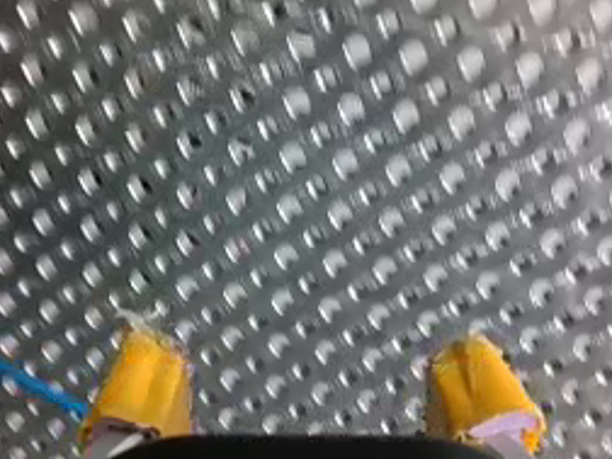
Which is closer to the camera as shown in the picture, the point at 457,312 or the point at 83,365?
the point at 457,312

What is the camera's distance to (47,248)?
11.96 inches

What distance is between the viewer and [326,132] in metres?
0.271

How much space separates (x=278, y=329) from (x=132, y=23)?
0.432ft

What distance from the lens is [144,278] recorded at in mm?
303

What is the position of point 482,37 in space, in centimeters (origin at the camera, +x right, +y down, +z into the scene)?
(6.0, -6.5, 25.3)

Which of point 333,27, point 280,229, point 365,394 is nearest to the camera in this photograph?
point 333,27

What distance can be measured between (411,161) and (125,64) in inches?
4.41

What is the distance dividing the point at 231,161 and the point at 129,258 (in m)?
0.062

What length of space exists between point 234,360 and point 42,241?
94 mm

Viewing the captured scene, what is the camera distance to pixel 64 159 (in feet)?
0.952

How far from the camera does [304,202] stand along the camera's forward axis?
28.2cm

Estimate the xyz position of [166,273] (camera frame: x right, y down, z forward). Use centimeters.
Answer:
(-5.8, 1.8, 30.0)

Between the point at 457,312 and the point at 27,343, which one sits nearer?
the point at 457,312

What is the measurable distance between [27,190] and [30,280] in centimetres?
4.0

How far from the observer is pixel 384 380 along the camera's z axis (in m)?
0.304

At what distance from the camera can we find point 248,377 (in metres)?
0.312

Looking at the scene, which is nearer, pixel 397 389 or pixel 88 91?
pixel 88 91

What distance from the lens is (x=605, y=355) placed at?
28.7 cm

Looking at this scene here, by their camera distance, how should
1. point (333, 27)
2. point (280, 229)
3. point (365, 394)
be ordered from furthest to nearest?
point (365, 394) > point (280, 229) > point (333, 27)

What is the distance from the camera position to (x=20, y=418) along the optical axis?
339mm

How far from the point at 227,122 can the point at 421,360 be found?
12.4cm

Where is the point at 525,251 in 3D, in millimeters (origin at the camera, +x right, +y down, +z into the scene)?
(83, 8, 277)
